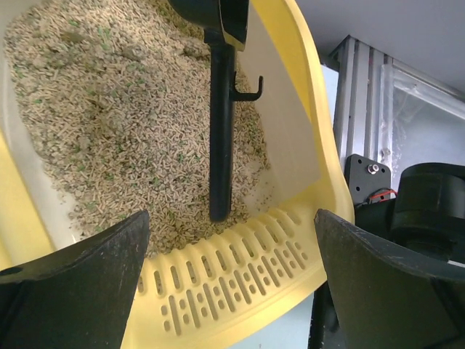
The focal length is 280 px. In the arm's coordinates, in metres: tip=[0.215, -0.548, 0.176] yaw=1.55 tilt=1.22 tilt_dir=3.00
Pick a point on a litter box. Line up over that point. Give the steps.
Litter box: pixel (264, 263)
Going straight down, the gripper lands at: (187, 239)
Error right in the picture ≈ 0.050 m
Error up in the picture ≈ -0.025 m
Picture right, in the arm's axes = (cos(yaw), sin(yaw)) = (cos(1.55), sin(1.55)) = (0.021, 1.000)
Picture up, in the arm's axes = (-sin(yaw), cos(yaw)) = (-1.000, 0.021)
Move = error right × picture right + error up × picture up = 0.050 × (0.021, 1.000) + (-0.025) × (-1.000, 0.021) = (0.026, 0.049) m
Goal = tip + move = (0.215, -0.548) + (0.026, 0.049) = (0.241, -0.499) m
Length of the move = √(0.026² + 0.049²) = 0.055 m
Already lined up (within 0.02 m)? 0.055 ≥ 0.02, so no
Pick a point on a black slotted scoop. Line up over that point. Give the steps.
Black slotted scoop: pixel (229, 36)
Going straight down, the gripper lands at: (187, 239)
Error right in the picture ≈ -0.008 m (as if seen from straight overhead; perspective puts the point's pixel right of the landing spot)
Error up in the picture ≈ 0.090 m
Picture right, in the arm's axes = (cos(yaw), sin(yaw)) = (cos(1.55), sin(1.55)) = (0.021, 1.000)
Picture up, in the arm's axes = (-sin(yaw), cos(yaw)) = (-1.000, 0.021)
Move = error right × picture right + error up × picture up = -0.008 × (0.021, 1.000) + 0.090 × (-1.000, 0.021) = (-0.090, -0.006) m
Goal = tip + move = (0.215, -0.548) + (-0.090, -0.006) = (0.125, -0.554) m
Length of the move = √((-0.090)² + (-0.006)²) = 0.090 m
Already lined up (within 0.02 m)? 0.090 ≥ 0.02, so no
